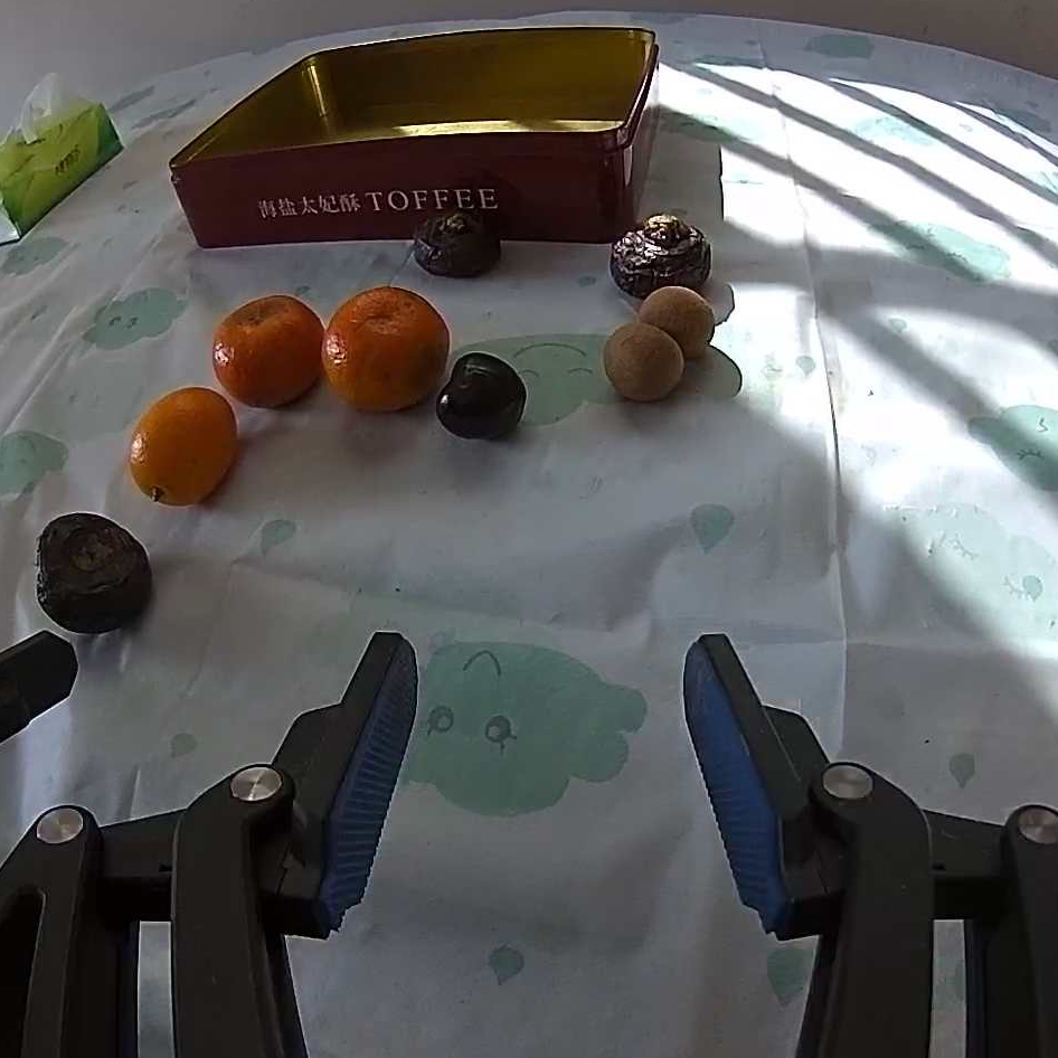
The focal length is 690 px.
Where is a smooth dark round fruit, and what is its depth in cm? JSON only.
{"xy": [481, 404], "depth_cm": 20.2}
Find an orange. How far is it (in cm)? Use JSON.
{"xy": [387, 342], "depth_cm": 20.5}
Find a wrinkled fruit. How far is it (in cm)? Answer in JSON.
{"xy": [661, 252], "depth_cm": 23.7}
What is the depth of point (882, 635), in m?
0.159
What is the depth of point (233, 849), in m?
0.062
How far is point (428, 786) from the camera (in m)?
0.148
